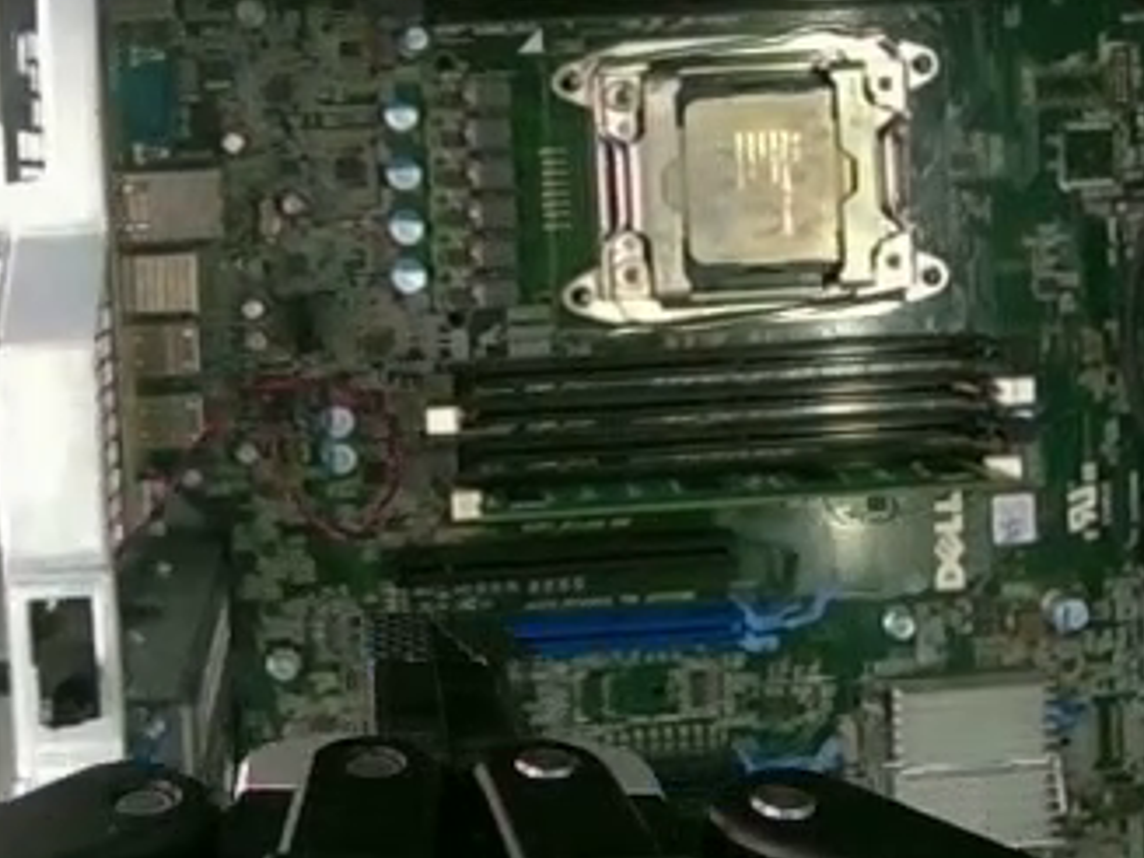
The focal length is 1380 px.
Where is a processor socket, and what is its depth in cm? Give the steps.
Location: (750, 148)
Opposite edges: (601, 184), (905, 170)
Size in pixels = sqrt((905 - 601)**2 + (184 - 170)**2) = 304 px
Real size ~ 8.0 cm
Distance = focal length * real size / size in pixels = 1380 * 8.0 / 304 = 36.3 cm
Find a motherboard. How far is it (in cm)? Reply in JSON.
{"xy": [627, 218], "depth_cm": 35.8}
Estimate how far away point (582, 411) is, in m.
0.360
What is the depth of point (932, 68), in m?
0.362
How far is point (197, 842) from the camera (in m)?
0.097
